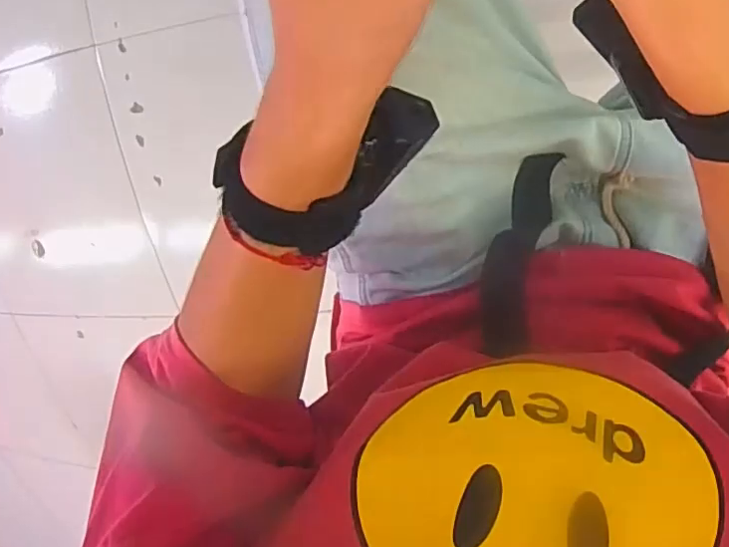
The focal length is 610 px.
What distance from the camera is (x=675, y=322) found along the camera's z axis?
0.42 meters

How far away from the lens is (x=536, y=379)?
1.116 feet

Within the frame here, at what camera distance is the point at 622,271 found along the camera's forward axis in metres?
0.43

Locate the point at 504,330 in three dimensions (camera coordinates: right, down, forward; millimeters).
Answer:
(94, 40, 410)

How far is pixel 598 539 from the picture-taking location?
23.2cm

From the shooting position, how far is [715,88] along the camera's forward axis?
0.580 ft

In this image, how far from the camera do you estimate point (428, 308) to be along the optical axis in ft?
1.52

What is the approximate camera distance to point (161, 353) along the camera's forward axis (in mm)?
337

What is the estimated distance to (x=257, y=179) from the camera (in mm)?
243

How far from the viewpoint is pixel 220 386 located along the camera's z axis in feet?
1.06
